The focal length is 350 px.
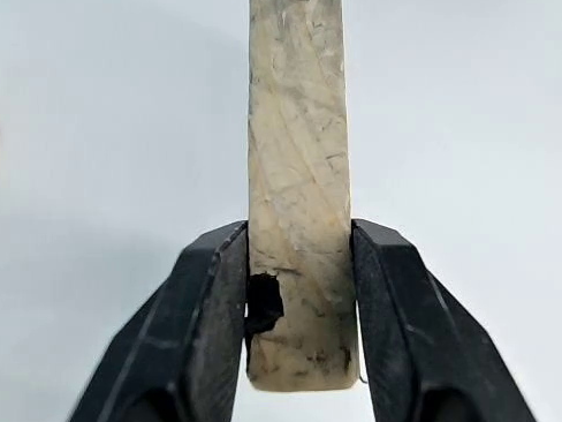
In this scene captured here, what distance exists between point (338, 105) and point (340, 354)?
0.07 metres

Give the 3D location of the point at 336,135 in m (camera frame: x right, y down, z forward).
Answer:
(0.016, -0.021, 0.099)

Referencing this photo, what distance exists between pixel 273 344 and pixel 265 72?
0.248 ft

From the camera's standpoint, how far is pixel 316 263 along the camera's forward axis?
0.09 m

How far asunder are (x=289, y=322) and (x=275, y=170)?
0.04m

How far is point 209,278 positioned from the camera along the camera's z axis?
0.221 feet

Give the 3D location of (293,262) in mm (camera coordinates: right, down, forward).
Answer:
(3, 13, 90)

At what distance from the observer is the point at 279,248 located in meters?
0.09

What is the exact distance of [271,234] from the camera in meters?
0.09

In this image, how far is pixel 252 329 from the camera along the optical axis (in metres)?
0.09

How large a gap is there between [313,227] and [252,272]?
0.02 metres

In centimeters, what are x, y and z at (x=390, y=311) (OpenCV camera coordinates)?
(2.0, 1.8, 6.2)

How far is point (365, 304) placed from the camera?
7.6cm

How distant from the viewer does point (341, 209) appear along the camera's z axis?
3.65 inches

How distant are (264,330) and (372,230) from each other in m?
0.04

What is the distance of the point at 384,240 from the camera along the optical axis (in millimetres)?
76

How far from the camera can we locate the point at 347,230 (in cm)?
9.1

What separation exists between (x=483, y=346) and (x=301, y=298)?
0.139 feet
